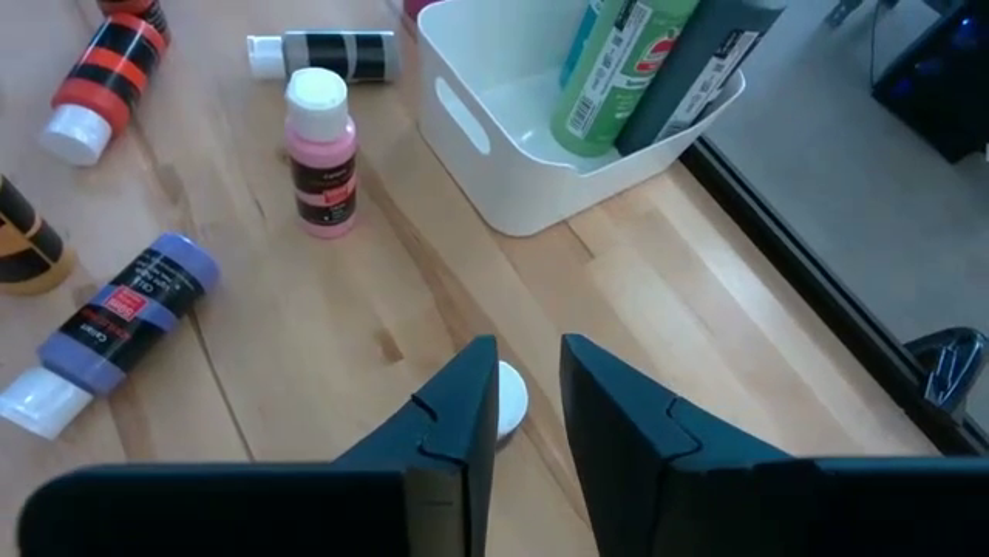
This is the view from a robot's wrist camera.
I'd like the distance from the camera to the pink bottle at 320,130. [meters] around 0.230 m
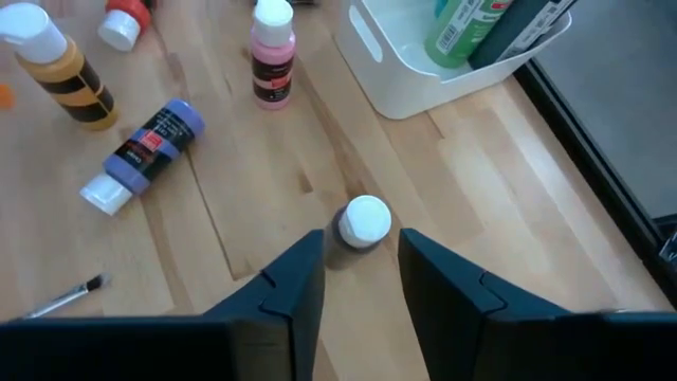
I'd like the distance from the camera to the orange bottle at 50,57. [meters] around 0.211 m
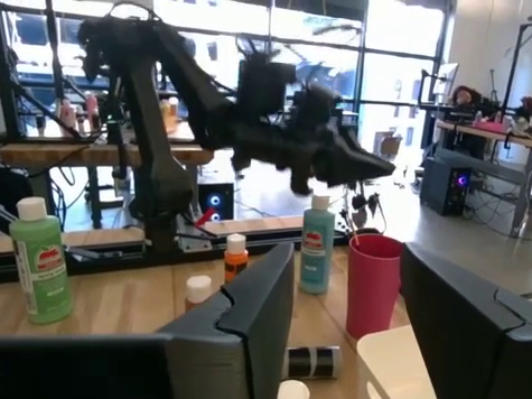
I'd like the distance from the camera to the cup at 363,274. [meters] around 0.458 m
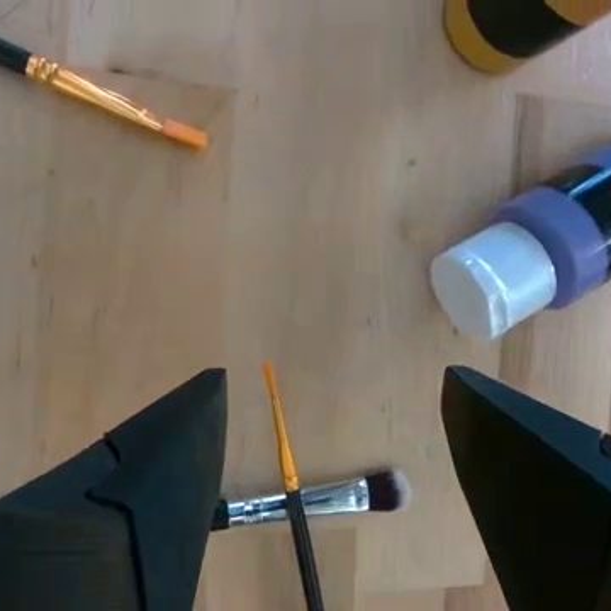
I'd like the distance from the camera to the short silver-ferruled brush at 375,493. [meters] around 0.162 m
